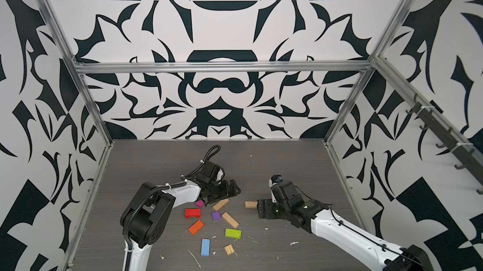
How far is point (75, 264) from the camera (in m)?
0.854
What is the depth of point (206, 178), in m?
0.812
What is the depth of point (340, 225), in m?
0.536
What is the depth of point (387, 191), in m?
0.873
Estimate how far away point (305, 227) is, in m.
0.610
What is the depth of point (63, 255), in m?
0.908
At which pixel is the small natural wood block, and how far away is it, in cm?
(229, 249), 86.0 cm
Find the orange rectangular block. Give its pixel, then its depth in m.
(198, 224), 0.922 m
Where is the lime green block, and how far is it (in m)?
(230, 233), 0.900 m
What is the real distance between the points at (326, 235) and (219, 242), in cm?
42.4
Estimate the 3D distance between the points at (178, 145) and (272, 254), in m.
0.714
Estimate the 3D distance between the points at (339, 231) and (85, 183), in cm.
100.2
